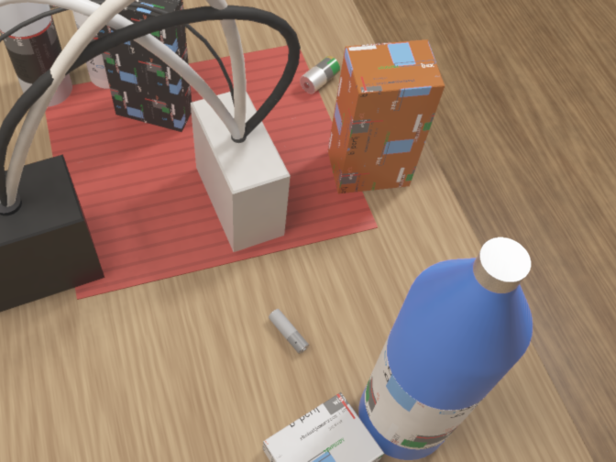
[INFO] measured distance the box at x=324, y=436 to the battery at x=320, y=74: 453 mm
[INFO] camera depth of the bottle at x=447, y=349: 469 mm
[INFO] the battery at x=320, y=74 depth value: 886 mm
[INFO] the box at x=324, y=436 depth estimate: 648 mm
